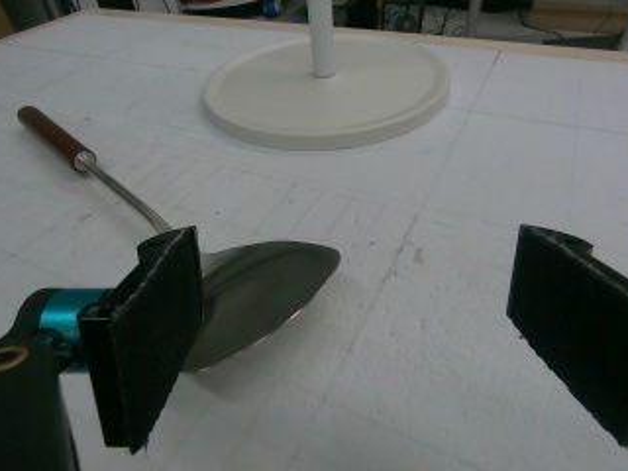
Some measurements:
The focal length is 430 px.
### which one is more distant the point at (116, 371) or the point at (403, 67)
the point at (403, 67)

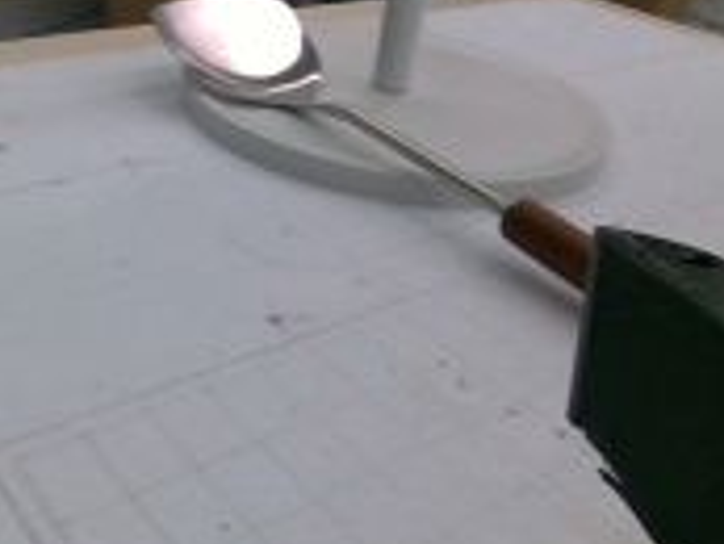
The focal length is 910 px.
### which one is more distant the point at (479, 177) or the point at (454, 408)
the point at (479, 177)

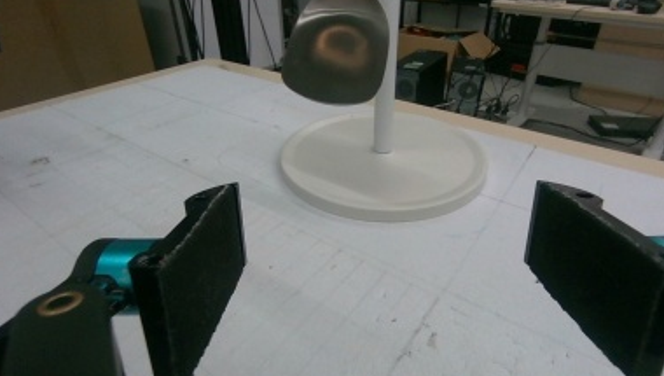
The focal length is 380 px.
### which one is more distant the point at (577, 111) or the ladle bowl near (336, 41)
the point at (577, 111)

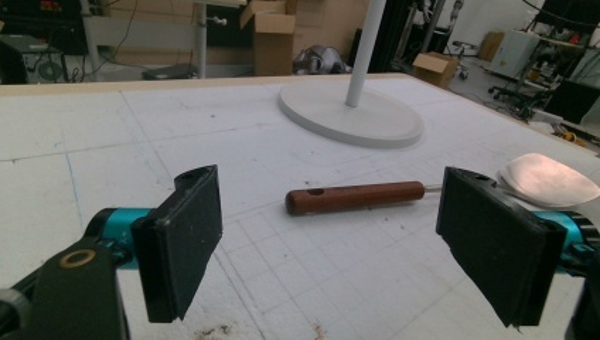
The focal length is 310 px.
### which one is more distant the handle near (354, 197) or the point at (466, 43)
the point at (466, 43)

